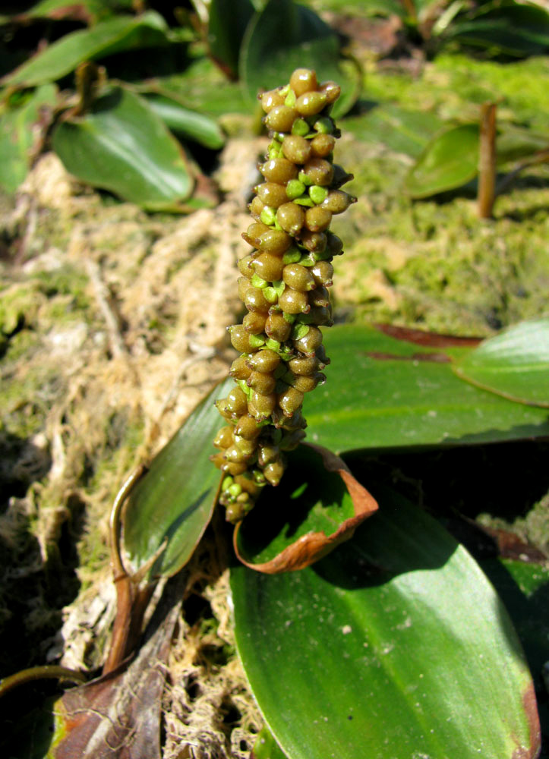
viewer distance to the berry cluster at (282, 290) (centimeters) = 7.1
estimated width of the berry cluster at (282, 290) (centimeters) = 0.7
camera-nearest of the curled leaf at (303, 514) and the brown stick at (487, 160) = curled leaf
